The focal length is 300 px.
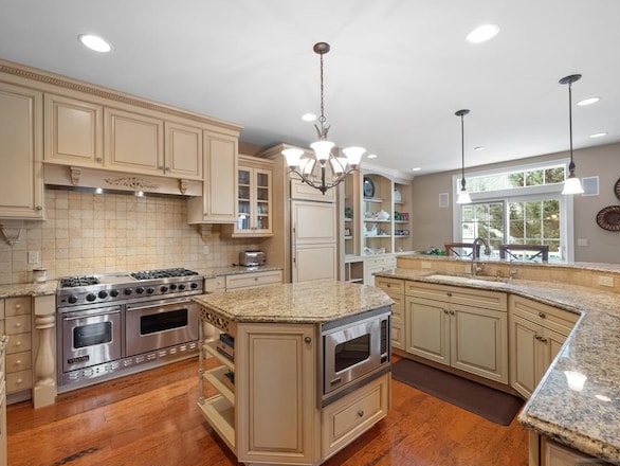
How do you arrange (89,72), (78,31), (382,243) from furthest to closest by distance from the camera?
1. (382,243)
2. (89,72)
3. (78,31)

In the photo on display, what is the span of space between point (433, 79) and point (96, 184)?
313cm

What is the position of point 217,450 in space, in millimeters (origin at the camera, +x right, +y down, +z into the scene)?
(-593, 1393, 1868)

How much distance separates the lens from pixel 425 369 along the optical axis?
119 inches

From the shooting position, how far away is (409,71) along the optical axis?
239 centimetres

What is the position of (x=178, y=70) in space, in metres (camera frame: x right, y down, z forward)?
(-1.05, -1.29, 2.35)

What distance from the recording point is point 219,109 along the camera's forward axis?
3.11 m

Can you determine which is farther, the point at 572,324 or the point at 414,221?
the point at 414,221

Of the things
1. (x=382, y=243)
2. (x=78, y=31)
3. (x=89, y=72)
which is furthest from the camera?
(x=382, y=243)

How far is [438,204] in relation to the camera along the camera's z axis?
643cm

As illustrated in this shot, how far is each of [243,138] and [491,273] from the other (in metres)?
3.40

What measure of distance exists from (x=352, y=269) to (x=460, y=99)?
317 centimetres

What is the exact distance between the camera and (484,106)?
3.08m

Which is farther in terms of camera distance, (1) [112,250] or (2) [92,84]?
(1) [112,250]

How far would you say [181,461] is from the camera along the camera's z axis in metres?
1.78

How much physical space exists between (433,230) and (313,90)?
15.8ft

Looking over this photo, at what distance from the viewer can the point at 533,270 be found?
9.64 ft

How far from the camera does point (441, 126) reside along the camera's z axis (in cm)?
367

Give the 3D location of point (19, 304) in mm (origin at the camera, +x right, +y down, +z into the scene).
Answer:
(-2291, 565, 2282)

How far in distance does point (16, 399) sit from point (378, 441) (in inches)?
113

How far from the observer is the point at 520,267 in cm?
303

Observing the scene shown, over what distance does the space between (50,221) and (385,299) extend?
3.15 metres
